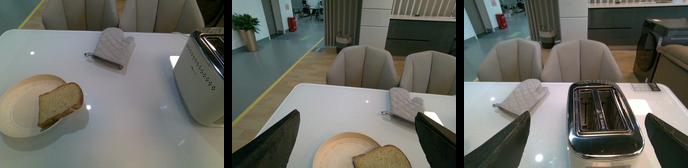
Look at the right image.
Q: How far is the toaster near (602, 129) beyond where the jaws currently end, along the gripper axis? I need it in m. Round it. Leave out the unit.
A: 0.13
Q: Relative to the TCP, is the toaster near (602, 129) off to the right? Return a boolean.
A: True
